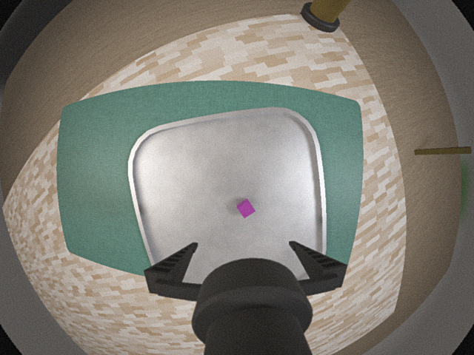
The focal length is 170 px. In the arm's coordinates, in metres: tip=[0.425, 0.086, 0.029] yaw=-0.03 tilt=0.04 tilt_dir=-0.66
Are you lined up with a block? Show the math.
Block: pixel (245, 208)
Going straight down, the gripper lands at: (239, 219)
Error right in the image ≈ 0.007 m
Error up in the image ≈ 0.021 m
Image right, in the arm's axes = (cos(yaw), sin(yaw)) = (cos(-0.03), sin(-0.03)) = (1.000, -0.030)
Image up, in the arm's axes = (-sin(yaw), cos(yaw)) = (0.030, 1.000)
Move = error right × image right + error up × image up = 0.007 × (1.000, -0.030) + 0.021 × (0.030, 1.000) = (0.008, 0.021) m
Target = tip + move = (0.425, 0.086) + (0.008, 0.021) = (0.433, 0.107) m
Length of the move = √(0.008² + 0.021²) = 0.022 m
Lined up (within 0.02 m)? 0.022 ≥ 0.02, so no
